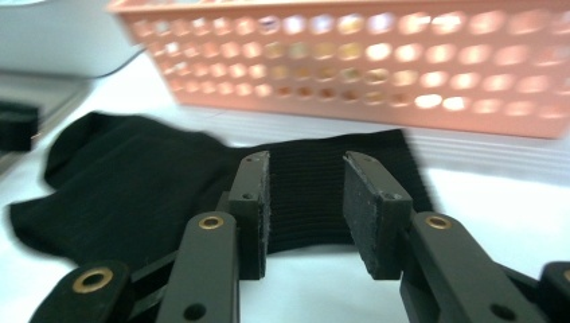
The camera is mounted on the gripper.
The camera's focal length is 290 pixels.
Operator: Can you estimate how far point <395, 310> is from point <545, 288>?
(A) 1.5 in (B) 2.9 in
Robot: B
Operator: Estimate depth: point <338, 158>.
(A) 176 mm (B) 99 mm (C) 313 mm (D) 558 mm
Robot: A
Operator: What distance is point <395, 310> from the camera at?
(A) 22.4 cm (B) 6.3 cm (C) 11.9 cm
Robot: C
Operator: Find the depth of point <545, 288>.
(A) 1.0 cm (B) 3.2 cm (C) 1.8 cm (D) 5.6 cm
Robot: D
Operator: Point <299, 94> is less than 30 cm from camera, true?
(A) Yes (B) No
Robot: A
